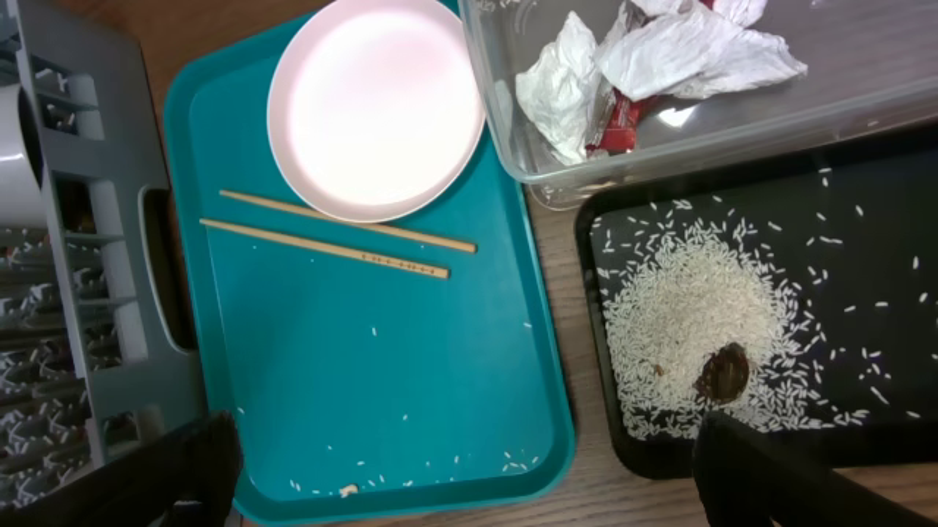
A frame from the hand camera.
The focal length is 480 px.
Range to the plate @ (375, 116), in metres?
=> About 0.392 meters from the camera.
How far to the left or right of where the gripper is pointing is the teal tray @ (383, 368), in metres?
=> About 0.068 meters left, I think.
To line the hand up with the plate @ (375, 116), how far left or right, and how far up or down, in metres?
=> The offset is 0.076 meters left and 0.018 meters up.
Would a 0.11 meters advance of the TCP along its approach vector fall short of the black tray @ (884, 166)? Yes or no?
=> Yes
State whether the black tray @ (884, 166) appears left or right of the gripper.
=> From what I can see, right.
How far must you still advance to be level with the teal tray @ (383, 368), in metres?
=> 0.243 meters in the pointing direction.
Gripper frame: the black tray @ (884, 166)'s up/down offset from the tool axis, in metres?
=> Around 0.002 meters up, I think.
